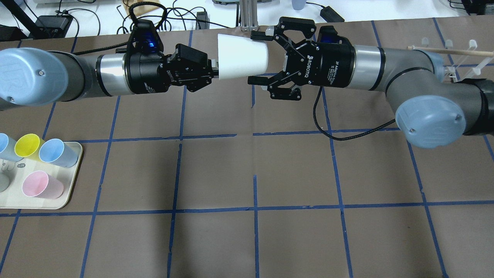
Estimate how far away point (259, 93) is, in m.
0.95
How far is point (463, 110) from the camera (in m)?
0.37
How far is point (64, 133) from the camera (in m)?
0.92
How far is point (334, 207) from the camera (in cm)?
77.3
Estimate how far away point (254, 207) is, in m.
0.79
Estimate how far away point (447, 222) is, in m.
0.75
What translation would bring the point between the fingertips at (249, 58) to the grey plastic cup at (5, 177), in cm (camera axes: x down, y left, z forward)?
26.6, 76.9, 36.9
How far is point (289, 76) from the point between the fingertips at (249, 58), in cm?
7.9
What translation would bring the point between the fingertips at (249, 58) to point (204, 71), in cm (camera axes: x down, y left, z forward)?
2.1, 8.2, 0.8
